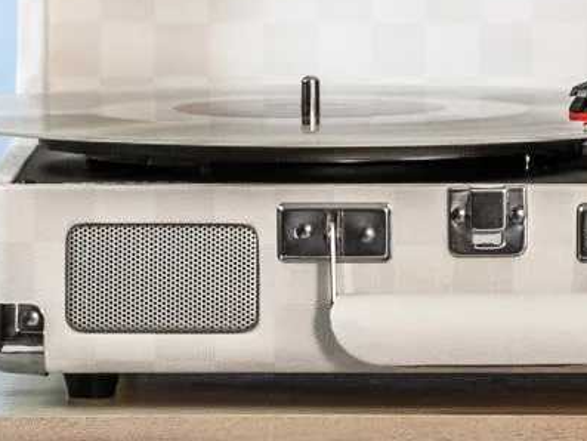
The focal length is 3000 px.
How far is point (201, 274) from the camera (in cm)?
101.3
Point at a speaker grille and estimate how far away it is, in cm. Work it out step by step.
Position in the image: (161, 277)
Edge pixels: (65, 277), (259, 277)
Size in pixels = 259 - 65 = 194 px
Physical size ≈ 6.5 cm
Depth = focal length × physical size / size in pixels = 3000 × 6.5 / 194 = 100.5 cm
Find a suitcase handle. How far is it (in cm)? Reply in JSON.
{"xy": [484, 323], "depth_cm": 99.8}
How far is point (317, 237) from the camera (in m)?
1.012
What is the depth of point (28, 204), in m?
1.007
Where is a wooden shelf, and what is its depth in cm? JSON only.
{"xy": [451, 415], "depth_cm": 102.6}
